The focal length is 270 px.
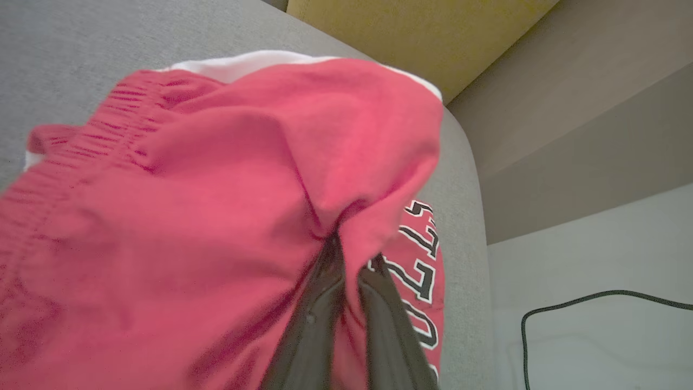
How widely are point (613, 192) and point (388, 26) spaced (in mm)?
402

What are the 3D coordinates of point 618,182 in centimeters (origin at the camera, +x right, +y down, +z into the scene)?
(37.9, -4.7, 35.8)

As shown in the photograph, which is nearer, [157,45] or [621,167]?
[157,45]

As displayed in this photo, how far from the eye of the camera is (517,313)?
1.756ft

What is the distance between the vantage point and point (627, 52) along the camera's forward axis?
24.2 cm

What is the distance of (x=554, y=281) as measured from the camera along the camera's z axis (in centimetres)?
50.3

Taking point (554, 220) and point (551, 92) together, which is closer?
point (551, 92)

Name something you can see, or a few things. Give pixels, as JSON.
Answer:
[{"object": "red garment", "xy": [217, 217]}, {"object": "lettered red jersey", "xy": [420, 260]}]

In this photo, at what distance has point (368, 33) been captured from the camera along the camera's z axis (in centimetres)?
34.7

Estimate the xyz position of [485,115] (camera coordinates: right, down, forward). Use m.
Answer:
(0.203, -0.148, 0.387)

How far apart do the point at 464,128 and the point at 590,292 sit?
0.363 m

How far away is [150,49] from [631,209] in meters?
0.650

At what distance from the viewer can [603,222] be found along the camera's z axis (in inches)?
17.36

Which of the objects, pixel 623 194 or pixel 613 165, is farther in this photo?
pixel 623 194

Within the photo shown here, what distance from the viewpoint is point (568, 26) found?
11.61 inches

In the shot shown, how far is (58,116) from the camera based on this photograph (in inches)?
5.75

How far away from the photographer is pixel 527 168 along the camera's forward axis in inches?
13.65

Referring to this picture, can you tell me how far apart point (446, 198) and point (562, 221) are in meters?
0.364
